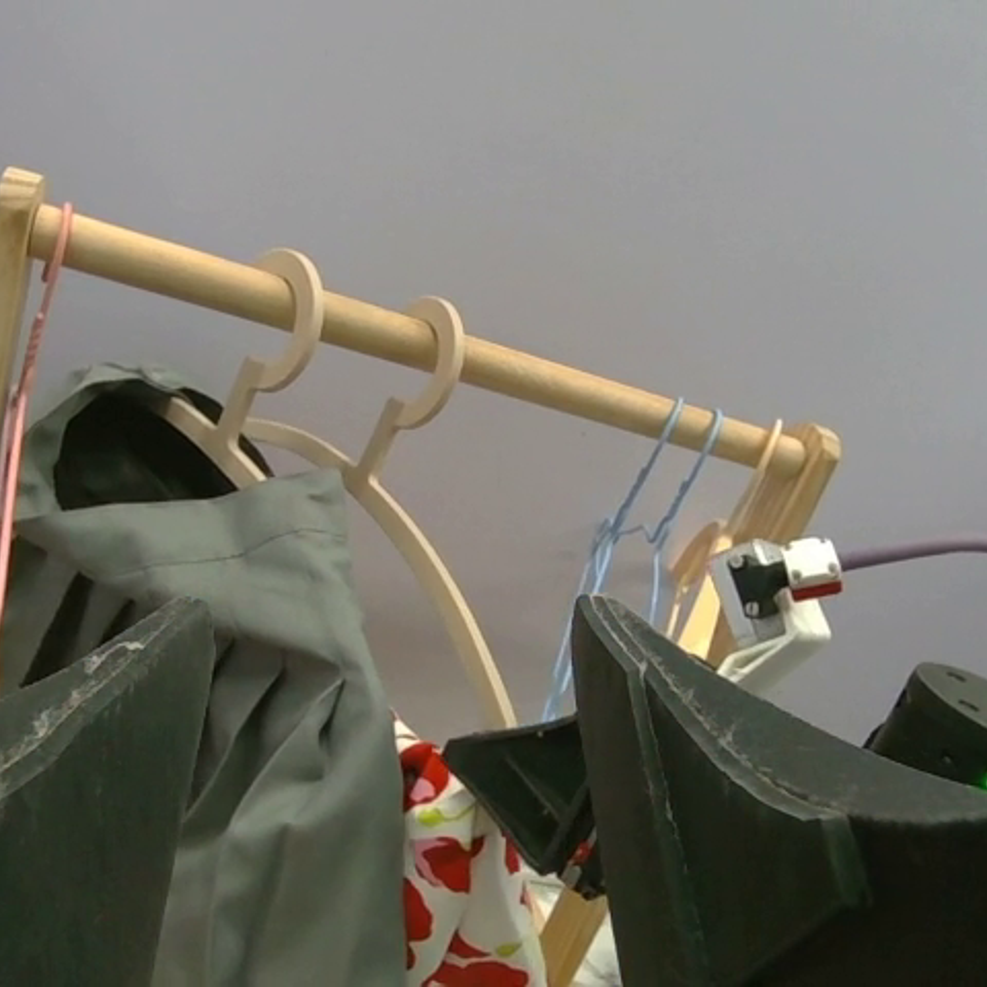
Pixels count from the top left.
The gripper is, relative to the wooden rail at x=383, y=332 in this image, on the right.
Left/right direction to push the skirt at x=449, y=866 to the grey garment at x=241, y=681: left.
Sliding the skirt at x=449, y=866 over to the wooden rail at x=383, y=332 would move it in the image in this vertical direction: up.
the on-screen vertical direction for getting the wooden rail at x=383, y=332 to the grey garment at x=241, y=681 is down
